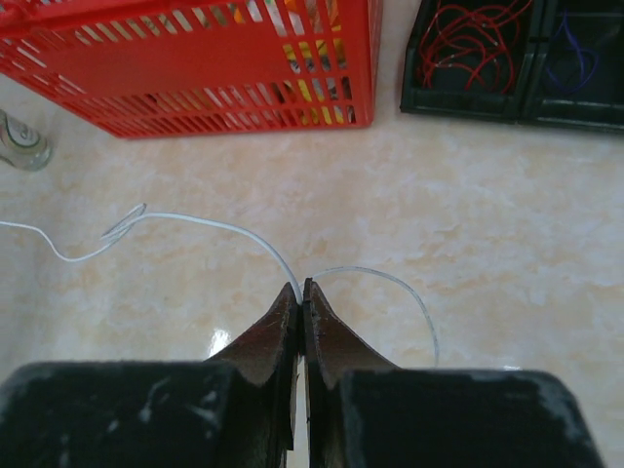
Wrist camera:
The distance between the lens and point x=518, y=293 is 36 centimeters.
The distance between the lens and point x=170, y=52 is 35 centimeters.
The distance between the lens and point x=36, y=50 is 36 centimeters.
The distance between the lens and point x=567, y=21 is 44 centimeters.
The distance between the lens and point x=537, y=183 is 39 centimeters.
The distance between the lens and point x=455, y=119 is 44 centimeters.
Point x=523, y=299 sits 36 centimeters from the camera.
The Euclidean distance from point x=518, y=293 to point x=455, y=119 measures 21 centimeters.
